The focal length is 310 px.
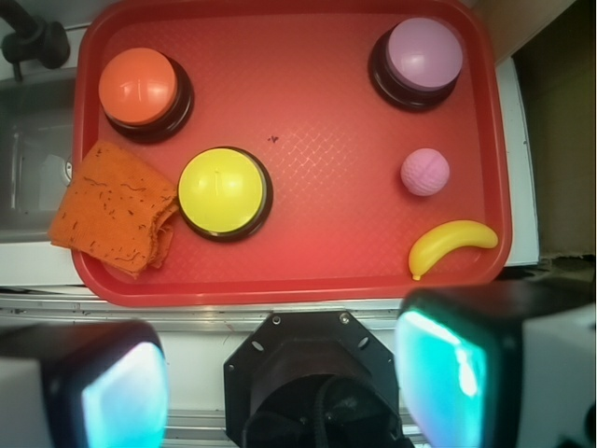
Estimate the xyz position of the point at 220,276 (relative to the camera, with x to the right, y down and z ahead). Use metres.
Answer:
(-0.060, 0.046, 0.295)

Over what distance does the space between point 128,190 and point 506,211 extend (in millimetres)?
353

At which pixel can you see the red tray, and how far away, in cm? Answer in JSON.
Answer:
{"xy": [318, 271], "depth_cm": 29.7}

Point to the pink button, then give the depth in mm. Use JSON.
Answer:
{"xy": [422, 55], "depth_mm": 270}

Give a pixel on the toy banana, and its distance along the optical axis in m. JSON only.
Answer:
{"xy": [452, 245], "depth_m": 0.280}

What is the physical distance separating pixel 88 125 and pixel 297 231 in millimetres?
228

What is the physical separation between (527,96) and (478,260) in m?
0.188

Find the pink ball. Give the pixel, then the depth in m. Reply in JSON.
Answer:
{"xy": [423, 173], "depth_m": 0.261}

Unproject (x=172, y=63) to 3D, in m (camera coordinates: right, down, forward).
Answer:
(-0.101, -0.150, 0.272)

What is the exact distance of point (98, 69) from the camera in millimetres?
298

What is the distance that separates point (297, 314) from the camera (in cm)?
28.0

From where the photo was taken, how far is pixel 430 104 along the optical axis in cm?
29.3

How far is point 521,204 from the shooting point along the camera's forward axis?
0.993 feet

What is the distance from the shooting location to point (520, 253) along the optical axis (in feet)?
0.988

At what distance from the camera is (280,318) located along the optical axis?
27.9cm

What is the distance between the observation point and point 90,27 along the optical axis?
293 mm

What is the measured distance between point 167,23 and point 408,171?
28.2 cm

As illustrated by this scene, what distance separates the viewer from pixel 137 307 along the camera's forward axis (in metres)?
0.284
